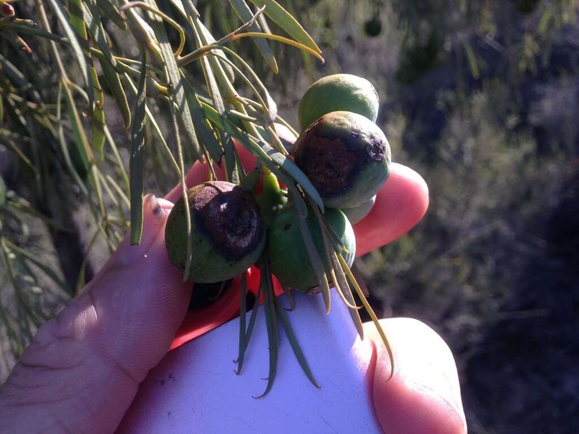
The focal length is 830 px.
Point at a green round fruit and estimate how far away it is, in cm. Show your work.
Pixel: (216, 232)
Edges: (184, 271), (246, 191)
Span in the image = √((246 - 184)² + (271 - 191)²) = 101 px
True span ≈ 2.3 cm
Depth = focal length · true span / span in the image = 830 · 2.3 / 101 = 18.9 cm
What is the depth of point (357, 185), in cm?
18.5
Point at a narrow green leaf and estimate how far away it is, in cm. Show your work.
Pixel: (138, 159)
Edges: (133, 244), (143, 48)
Span in the image = √((143 - 133)² + (244 - 48)²) = 196 px
True span ≈ 3.9 cm
Depth = focal length · true span / span in the image = 830 · 3.9 / 196 = 16.5 cm
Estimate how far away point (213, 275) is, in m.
0.19
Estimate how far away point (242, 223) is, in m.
0.19
